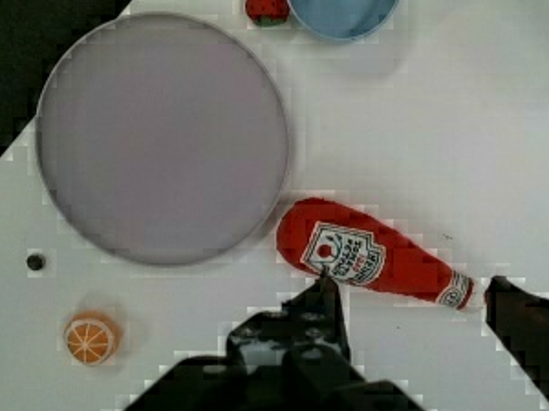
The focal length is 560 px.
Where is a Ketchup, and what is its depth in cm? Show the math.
Pixel: (363, 252)
Edge pixels: (278, 225), (472, 279)
Apparent size = √((472 - 278)² + (279 - 225)²) = 201 px
Real size ≈ 20.0 cm
Distance = focal length × real size / apparent size = 560 × 20.0 / 201 = 55.7 cm
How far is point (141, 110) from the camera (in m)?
0.543
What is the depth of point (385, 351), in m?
0.576
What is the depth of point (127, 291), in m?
0.567
